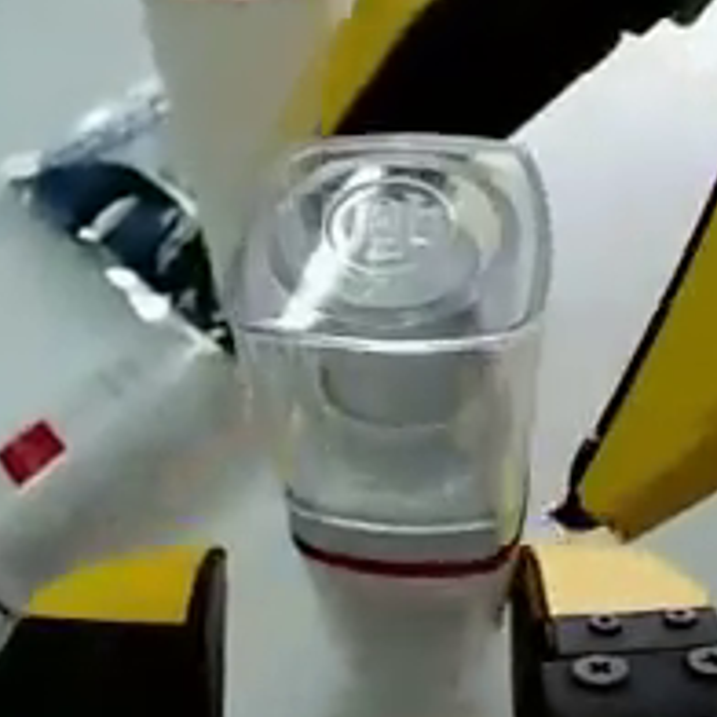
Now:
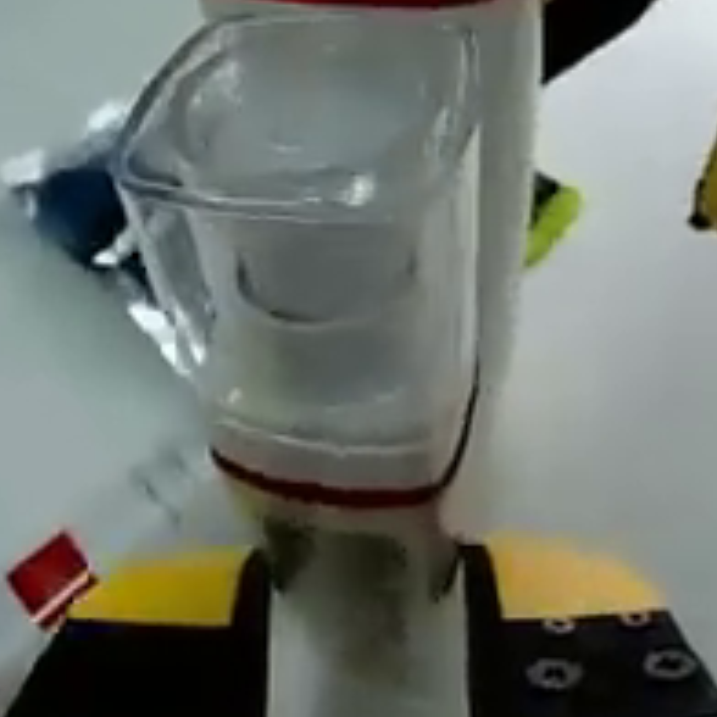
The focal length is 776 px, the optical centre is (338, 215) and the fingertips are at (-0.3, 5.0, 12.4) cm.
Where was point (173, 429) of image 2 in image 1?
[136, 354]
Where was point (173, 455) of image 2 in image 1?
[133, 367]
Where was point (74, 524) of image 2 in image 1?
[51, 414]
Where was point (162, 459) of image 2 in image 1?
[124, 368]
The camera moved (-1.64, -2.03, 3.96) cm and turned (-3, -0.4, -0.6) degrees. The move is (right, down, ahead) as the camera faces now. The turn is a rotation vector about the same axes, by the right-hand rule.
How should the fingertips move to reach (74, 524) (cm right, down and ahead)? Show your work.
In image 1: (51, 414)
Lens distortion: too large to triangulate
Estimated depth ≈ 13.0 cm
Right of the camera ≈ -4.9 cm
Down from the camera ≈ 5.7 cm
From the fingertips = (right, down, depth) - fingertips = (-4.9, 5.7, 13.0) - (-0.3, 5.0, 12.4) = (-4.6, 0.7, 0.6) cm
Between the fingers? maybe
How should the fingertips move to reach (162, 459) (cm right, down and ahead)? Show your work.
In image 1: (124, 368)
Lens distortion: large, but it has little effect on this depth
With the camera's turn undone = (124, 368) rotated by (3, 0.4, 0.6) degrees = (130, 324)
Disparity in y = 324 - 459 = -135 px
Pixels from centre = 324 - 215 = 109 px
Depth = (focal length · move down - pixels from centre · move ahead) / disparity = (776 · (-2.03) - 109 · 3.96) / (-135) = (-1575.28 - 431.64) / (-135) = -2006.92 / (-135) = 14.9 cm
Right of the camera ≈ -3.6 cm
Down from the camera ≈ 4.9 cm
From the fingertips = (right, down, depth) - fingertips = (-3.6, 4.9, 14.9) - (-0.3, 5.0, 12.4) = (-3.3, -0.1, 2.5) cm
Between the fingers? no
